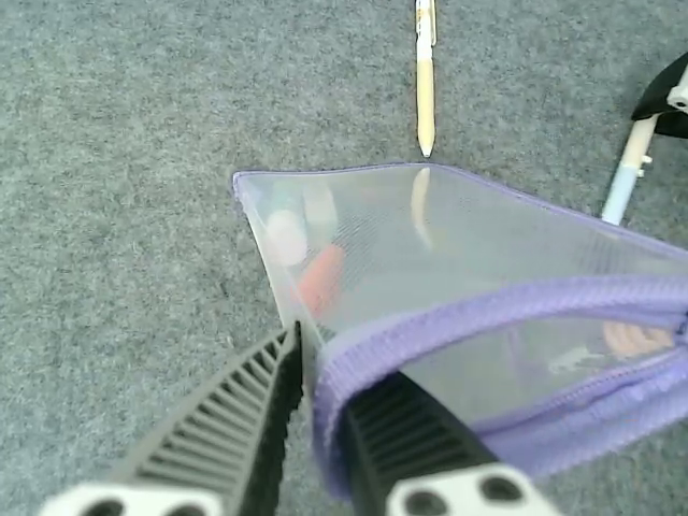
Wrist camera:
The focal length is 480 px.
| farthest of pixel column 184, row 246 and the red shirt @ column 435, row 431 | no red shirt visible |
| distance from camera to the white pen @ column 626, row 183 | 0.322 meters |
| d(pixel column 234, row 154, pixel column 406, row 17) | 0.158 meters |
